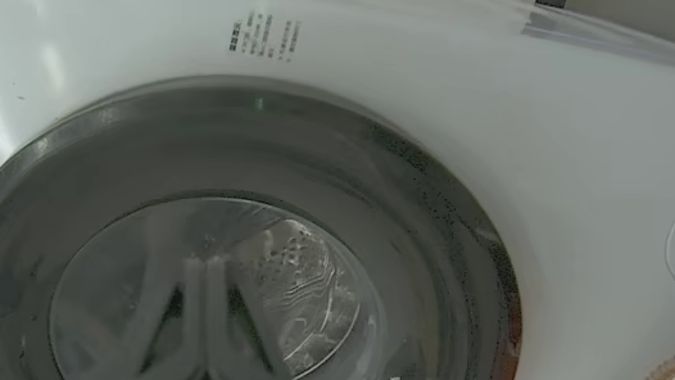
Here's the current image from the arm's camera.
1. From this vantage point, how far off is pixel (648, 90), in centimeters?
That's 52 centimeters.
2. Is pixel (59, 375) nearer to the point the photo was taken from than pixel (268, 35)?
No
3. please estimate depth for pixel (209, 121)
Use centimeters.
Depth: 43 centimeters.
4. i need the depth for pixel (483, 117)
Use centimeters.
About 51 centimeters.
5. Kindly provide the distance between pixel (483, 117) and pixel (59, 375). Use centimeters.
Roughly 43 centimeters.
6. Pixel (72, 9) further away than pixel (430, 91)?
No
